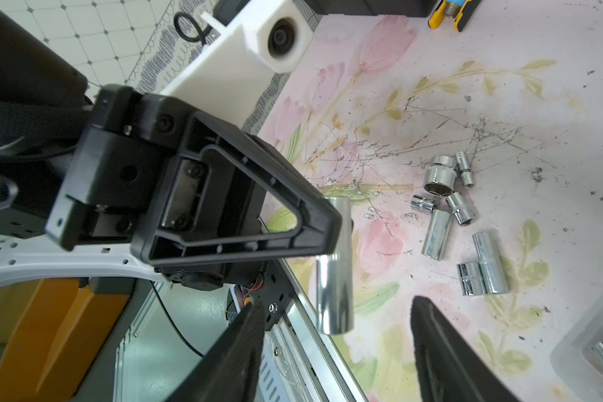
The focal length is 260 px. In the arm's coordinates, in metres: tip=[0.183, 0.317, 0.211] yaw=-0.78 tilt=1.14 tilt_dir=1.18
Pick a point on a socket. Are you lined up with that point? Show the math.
Socket: at (332, 291)
Going straight down, the gripper lands at: (339, 313)
Error right in the image: about -0.001 m
Error up in the image: about 0.006 m
Image right, in the arm's axes = (cos(yaw), sin(yaw)) = (cos(-0.78), sin(-0.78)) = (0.711, -0.703)
Image up, in the arm's axes = (-sin(yaw), cos(yaw)) = (0.703, 0.711)
Move = error right * image right + error up * image up = -0.001 * (0.711, -0.703) + 0.006 * (0.703, 0.711) = (0.004, 0.005) m
Target = tip + move = (0.183, 0.317) + (0.004, 0.005) = (0.187, 0.322) m
Distance to move = sqrt(0.004^2 + 0.005^2) = 0.006 m
Lined up (within 0.02 m)? 0.006 < 0.02, so yes
